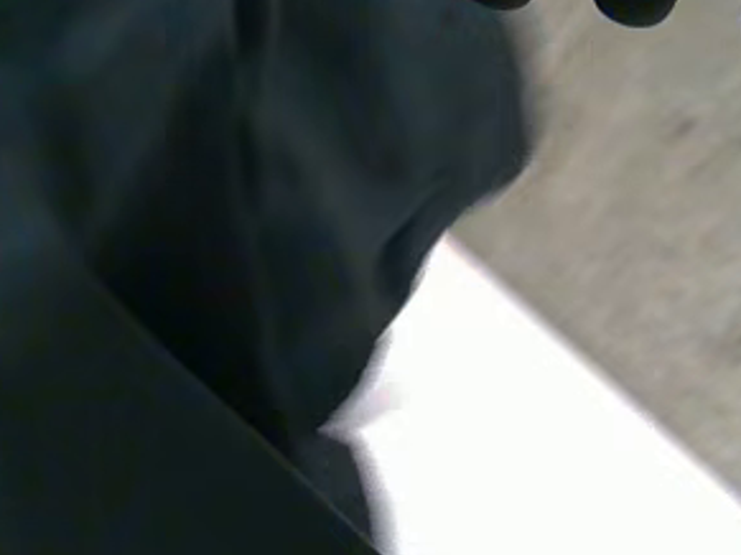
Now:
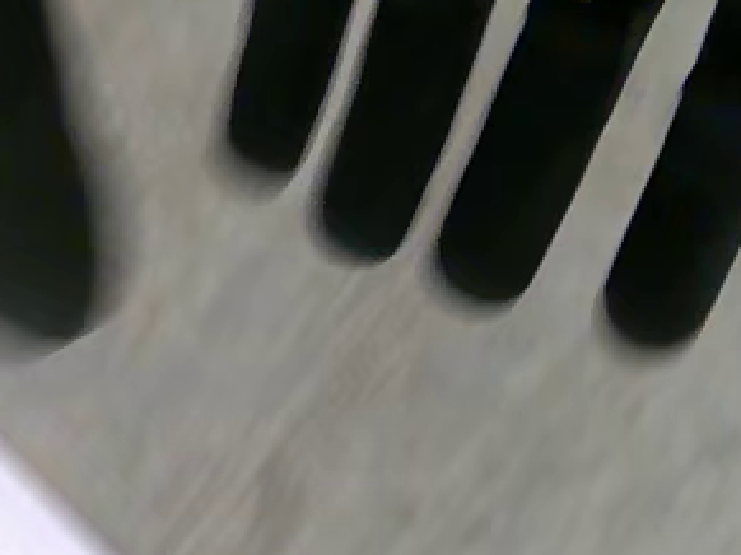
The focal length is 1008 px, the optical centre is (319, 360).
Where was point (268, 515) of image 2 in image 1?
[542, 139]
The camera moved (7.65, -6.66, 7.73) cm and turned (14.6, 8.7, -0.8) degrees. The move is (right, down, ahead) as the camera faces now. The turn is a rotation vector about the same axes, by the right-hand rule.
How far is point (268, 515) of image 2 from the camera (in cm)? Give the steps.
In image 1: (542, 139)
Lens distortion: small
Corrected for the turn = (542, 139) rotated by (-14.6, -8.7, 0.8) degrees = (383, 404)
Parallax in x = 383 − 268 = 115 px
Pixels from centre = 383 − 319 = 64 px
Depth = (focal length × move right − pixels from centre × move ahead) ÷ parallax = (1008 × 7.65 − 64 × 7.73) ÷ 115 = (7711.2 − 494.72) ÷ 115 = 7216.48 ÷ 115 = 62.8 cm
